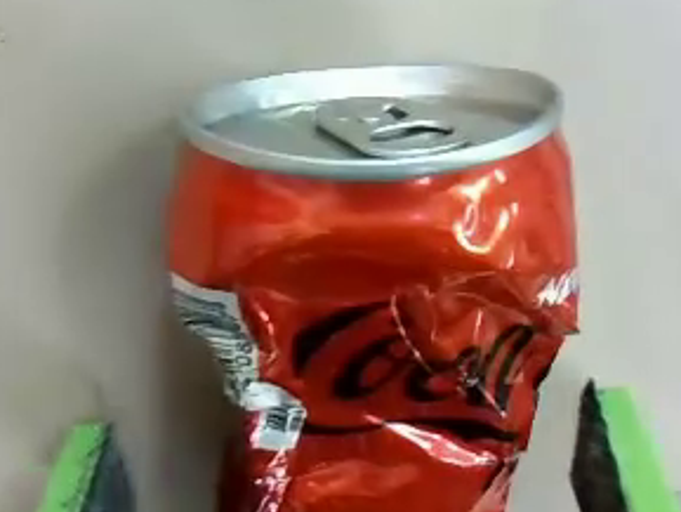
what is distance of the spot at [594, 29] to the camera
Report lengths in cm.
14.7 cm

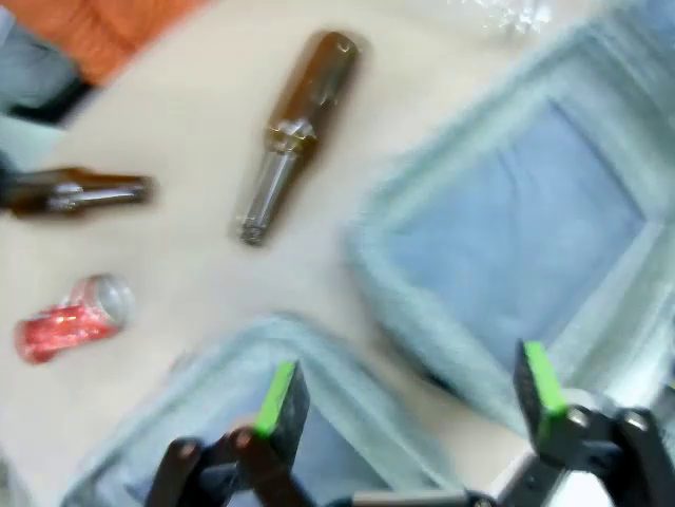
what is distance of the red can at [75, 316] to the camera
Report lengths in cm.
28.9 cm

